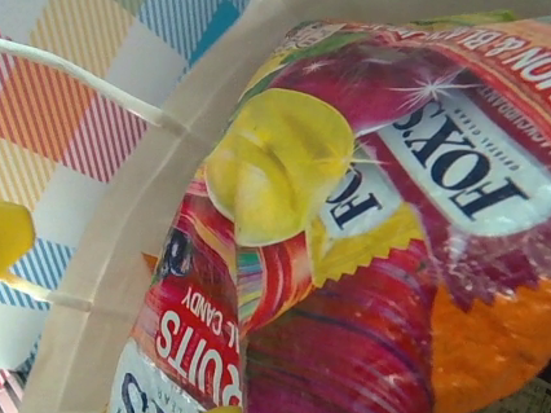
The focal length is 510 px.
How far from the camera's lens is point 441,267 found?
61 millimetres

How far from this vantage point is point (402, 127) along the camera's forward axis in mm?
75

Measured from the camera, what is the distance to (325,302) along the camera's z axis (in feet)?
0.210

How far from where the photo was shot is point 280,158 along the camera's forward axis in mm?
82

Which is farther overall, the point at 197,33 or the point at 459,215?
the point at 197,33

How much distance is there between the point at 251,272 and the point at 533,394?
0.216 m

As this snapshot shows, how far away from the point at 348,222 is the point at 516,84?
31mm

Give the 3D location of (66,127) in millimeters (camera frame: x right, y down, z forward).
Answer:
(-222, -84, 531)

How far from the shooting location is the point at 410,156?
0.072m

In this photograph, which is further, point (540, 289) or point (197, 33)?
point (197, 33)

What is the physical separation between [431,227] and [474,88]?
25 millimetres

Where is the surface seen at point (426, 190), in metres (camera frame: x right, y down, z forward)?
(0.019, -0.002, 0.067)

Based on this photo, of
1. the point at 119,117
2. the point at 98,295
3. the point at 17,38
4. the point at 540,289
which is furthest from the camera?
the point at 119,117

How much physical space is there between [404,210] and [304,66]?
40mm

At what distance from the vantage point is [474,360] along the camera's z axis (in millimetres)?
57

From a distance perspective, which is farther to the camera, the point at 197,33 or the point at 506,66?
the point at 197,33

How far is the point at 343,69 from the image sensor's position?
0.292 feet

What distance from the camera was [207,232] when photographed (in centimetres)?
10.6

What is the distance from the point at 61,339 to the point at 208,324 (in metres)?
0.098

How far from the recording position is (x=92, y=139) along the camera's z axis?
558 mm

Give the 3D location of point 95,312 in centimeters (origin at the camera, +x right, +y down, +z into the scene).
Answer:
(-6.6, 3.9, 18.1)

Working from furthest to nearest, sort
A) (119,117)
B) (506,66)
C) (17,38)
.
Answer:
(119,117), (17,38), (506,66)

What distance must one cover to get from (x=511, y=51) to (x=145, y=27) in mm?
534
